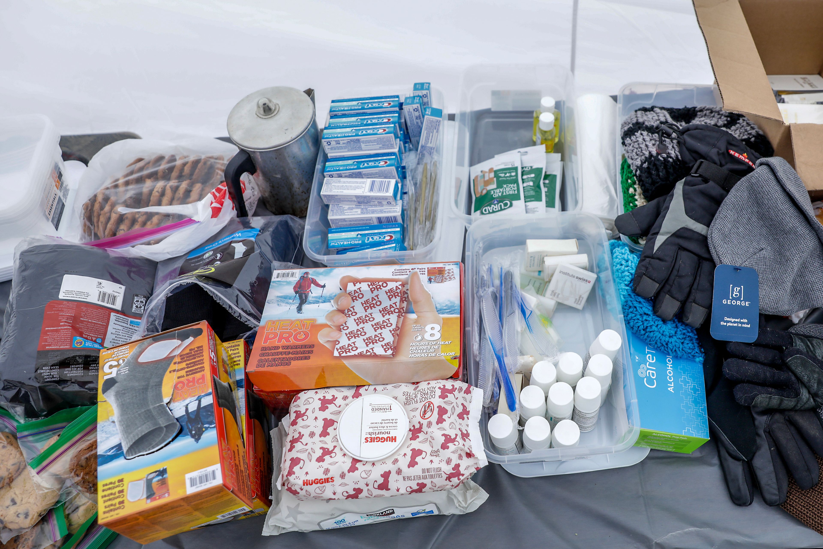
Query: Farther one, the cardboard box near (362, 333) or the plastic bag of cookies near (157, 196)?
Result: the plastic bag of cookies
